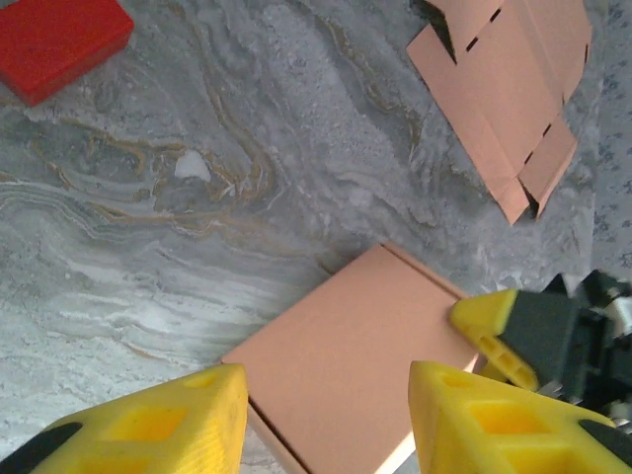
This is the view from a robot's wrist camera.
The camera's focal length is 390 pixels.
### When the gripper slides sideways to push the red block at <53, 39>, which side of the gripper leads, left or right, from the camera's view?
left

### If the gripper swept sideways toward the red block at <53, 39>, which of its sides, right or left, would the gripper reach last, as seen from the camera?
left

